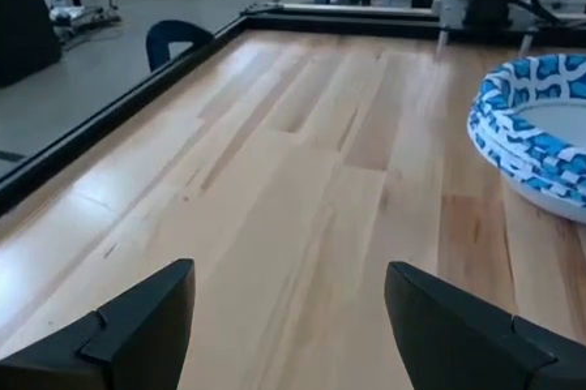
the top bowl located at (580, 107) less than 0.5 meters from the end effector fingertips
Write 1 for yes and 0 for no.

1

